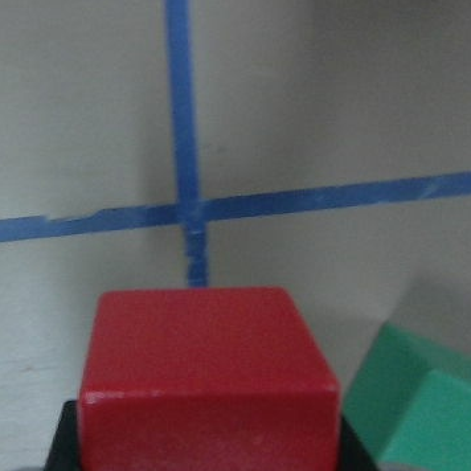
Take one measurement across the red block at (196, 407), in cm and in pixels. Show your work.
Real span: about 4.9 cm
Endpoints: (78, 407), (338, 407)
Span in pixels = 338 - 78 = 260 px
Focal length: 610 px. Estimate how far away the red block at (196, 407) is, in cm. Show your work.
Distance = focal length * real span / span in pixels = 610 * 4.9 / 260 = 11.5 cm
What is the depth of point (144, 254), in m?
0.272
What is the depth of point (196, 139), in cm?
26.2
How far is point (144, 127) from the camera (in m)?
0.261
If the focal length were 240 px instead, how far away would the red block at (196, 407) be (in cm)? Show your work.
Distance = focal length * real span / span in pixels = 240 * 4.9 / 260 = 4.5 cm
